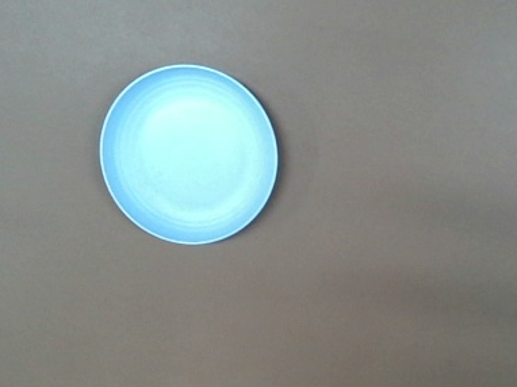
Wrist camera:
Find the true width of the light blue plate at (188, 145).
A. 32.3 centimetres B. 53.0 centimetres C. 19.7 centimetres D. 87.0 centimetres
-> C
